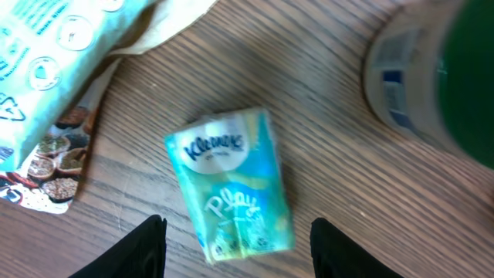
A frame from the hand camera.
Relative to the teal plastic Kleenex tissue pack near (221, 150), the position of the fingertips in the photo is lower.
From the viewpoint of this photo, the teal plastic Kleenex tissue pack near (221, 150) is 4.8 in away.
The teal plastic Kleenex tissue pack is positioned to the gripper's left.
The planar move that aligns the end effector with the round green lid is 2.2 in right and 2.4 in up.
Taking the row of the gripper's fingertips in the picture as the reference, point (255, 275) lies below it.
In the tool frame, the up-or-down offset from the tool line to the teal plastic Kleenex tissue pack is 0.6 in up.
